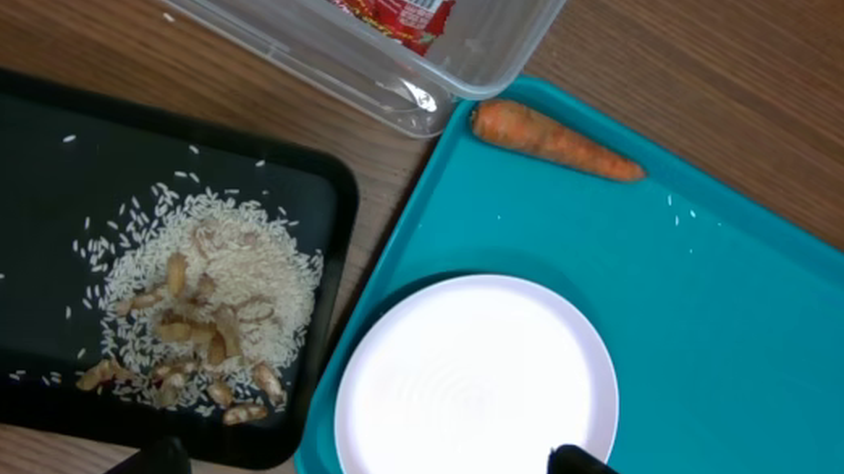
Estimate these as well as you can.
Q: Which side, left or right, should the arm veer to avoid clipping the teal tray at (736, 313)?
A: left
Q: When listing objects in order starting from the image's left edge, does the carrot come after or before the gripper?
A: after
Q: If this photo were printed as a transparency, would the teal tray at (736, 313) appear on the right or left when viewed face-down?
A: left
